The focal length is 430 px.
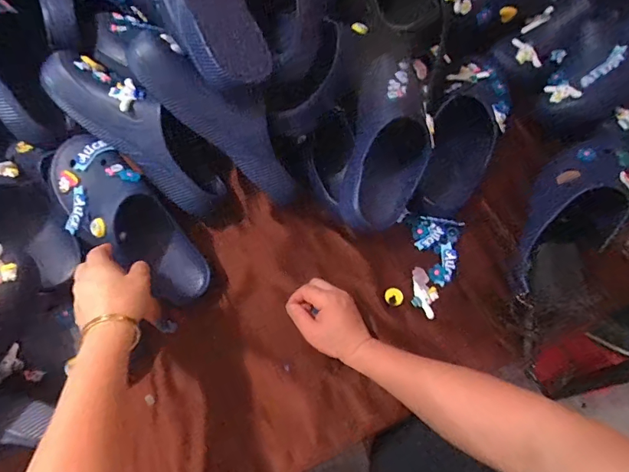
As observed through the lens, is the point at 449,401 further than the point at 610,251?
No

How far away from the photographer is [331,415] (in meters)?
0.541

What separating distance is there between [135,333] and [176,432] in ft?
0.607

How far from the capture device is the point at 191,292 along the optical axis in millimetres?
594

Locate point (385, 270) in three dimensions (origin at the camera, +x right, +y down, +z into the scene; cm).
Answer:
(10.4, 5.1, 62.7)

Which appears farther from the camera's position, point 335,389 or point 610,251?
point 610,251

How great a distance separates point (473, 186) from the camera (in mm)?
654

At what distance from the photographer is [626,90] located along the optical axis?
2.274ft

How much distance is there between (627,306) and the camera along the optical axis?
2.602ft

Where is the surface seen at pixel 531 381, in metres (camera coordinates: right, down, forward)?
(0.285, 0.191, 0.567)

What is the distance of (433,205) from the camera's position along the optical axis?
65.4 centimetres

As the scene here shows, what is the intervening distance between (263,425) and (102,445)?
238mm

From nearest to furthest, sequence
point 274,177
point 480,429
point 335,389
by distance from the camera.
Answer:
point 480,429 → point 335,389 → point 274,177

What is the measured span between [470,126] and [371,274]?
0.898ft

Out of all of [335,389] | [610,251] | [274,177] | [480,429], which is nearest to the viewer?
[480,429]

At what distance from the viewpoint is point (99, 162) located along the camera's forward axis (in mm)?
573

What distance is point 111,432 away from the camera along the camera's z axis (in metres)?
0.354

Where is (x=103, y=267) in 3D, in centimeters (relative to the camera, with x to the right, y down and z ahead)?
(-22.4, 3.3, 45.9)

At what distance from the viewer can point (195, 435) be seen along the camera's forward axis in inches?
20.80

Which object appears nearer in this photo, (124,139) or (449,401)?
(449,401)

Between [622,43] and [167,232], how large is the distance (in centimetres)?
77.8

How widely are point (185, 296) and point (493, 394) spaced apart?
0.400m

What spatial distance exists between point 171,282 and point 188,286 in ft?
0.086
